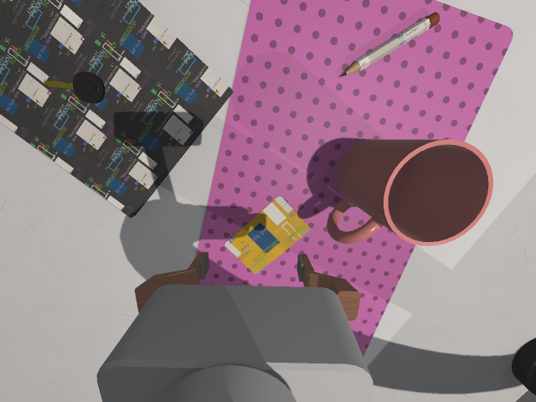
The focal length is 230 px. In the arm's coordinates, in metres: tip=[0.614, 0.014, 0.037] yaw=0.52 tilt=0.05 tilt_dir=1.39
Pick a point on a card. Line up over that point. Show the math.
Card: pixel (267, 235)
Going straight down, the gripper lands at: (256, 216)
Error right in the image ~ 0.012 m
Error up in the image ~ -0.023 m
Image right, in the arm's axes = (cos(yaw), sin(yaw)) = (cos(0.52), sin(0.52)) = (0.868, 0.497)
Image up, in the arm's axes = (-sin(yaw), cos(yaw)) = (-0.497, 0.868)
Move = error right * image right + error up * image up = 0.012 * (0.868, 0.497) + (-0.023) * (-0.497, 0.868) = (0.022, -0.014) m
Target = tip + move = (0.614, 0.014) + (0.022, -0.014) = (0.636, 0.000) m
Length of the move = sqrt(0.022**2 + (-0.014)**2) = 0.026 m
Already lined up (within 0.02 m)? 0.026 >= 0.02, so no
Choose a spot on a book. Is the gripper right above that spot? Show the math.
Book: pixel (134, 104)
Going straight down, the gripper lands at: (256, 216)
Error right in the image ~ -0.115 m
Error up in the image ~ 0.112 m
Image right, in the arm's axes = (cos(yaw), sin(yaw)) = (cos(0.52), sin(0.52)) = (0.868, 0.497)
Image up, in the arm's axes = (-sin(yaw), cos(yaw)) = (-0.497, 0.868)
Move = error right * image right + error up * image up = -0.115 * (0.868, 0.497) + 0.112 * (-0.497, 0.868) = (-0.155, 0.040) m
Target = tip + move = (0.614, 0.014) + (-0.155, 0.040) = (0.459, 0.054) m
Length of the move = sqrt((-0.155)**2 + 0.040**2) = 0.160 m
Lined up (within 0.02 m)? 0.160 >= 0.02, so no
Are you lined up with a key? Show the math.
Key: pixel (83, 86)
Going straight down, the gripper lands at: (256, 216)
Error right in the image ~ -0.156 m
Error up in the image ~ 0.125 m
Image right, in the arm's axes = (cos(yaw), sin(yaw)) = (cos(0.52), sin(0.52)) = (0.868, 0.497)
Image up, in the arm's axes = (-sin(yaw), cos(yaw)) = (-0.497, 0.868)
Move = error right * image right + error up * image up = -0.156 * (0.868, 0.497) + 0.125 * (-0.497, 0.868) = (-0.198, 0.031) m
Target = tip + move = (0.614, 0.014) + (-0.198, 0.031) = (0.416, 0.045) m
Length of the move = sqrt((-0.198)**2 + 0.031**2) = 0.200 m
Lined up (within 0.02 m)? 0.200 >= 0.02, so no
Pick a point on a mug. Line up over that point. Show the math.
Mug: pixel (418, 192)
Going straight down, the gripper lands at: (256, 216)
Error right in the image ~ 0.151 m
Error up in the image ~ 0.039 m
Image right, in the arm's axes = (cos(yaw), sin(yaw)) = (cos(0.52), sin(0.52)) = (0.868, 0.497)
Image up, in the arm's axes = (-sin(yaw), cos(yaw)) = (-0.497, 0.868)
Move = error right * image right + error up * image up = 0.151 * (0.868, 0.497) + 0.039 * (-0.497, 0.868) = (0.112, 0.109) m
Target = tip + move = (0.614, 0.014) + (0.112, 0.109) = (0.726, 0.123) m
Length of the move = sqrt(0.112**2 + 0.109**2) = 0.156 m
Already lined up (within 0.02 m)? 0.156 >= 0.02, so no
